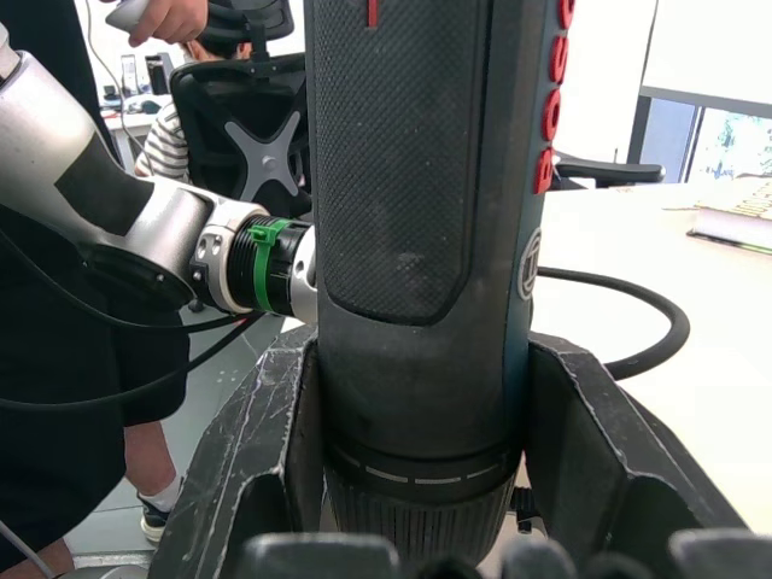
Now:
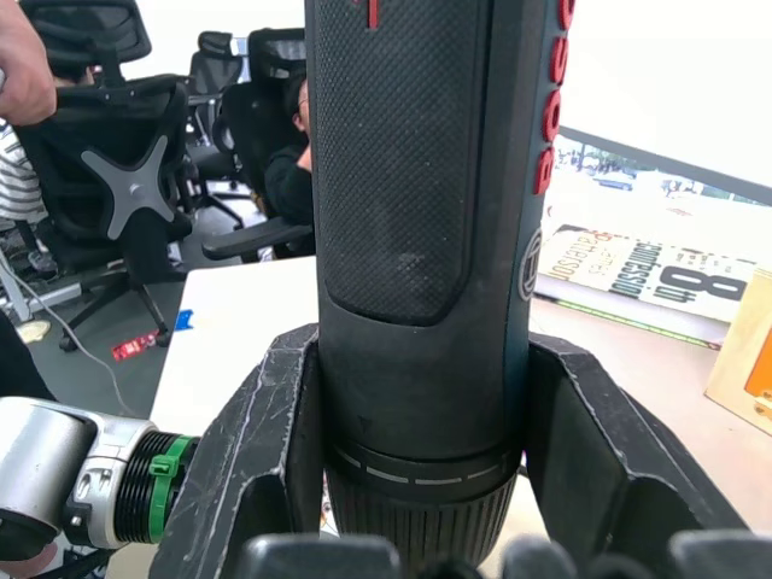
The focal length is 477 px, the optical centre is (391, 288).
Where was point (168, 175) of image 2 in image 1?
[295, 152]
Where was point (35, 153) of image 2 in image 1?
[187, 122]
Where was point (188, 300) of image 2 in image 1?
hidden
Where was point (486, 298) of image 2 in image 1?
on the gripper
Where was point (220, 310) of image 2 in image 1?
hidden
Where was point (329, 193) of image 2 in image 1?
on the gripper
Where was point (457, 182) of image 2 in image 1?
on the gripper
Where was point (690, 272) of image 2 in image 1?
out of view
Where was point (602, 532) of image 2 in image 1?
on the gripper
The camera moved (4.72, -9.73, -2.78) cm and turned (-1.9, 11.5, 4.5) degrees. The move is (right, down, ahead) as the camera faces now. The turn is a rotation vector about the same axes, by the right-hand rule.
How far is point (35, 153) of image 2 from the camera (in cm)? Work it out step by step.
Match in image 1: (187, 122)
Lens distortion: too large to triangulate
Estimated depth ≈ 108.4 cm
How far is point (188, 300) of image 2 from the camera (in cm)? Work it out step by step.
Match in image 1: hidden, so can't triangulate
Estimated depth ≈ 55.5 cm
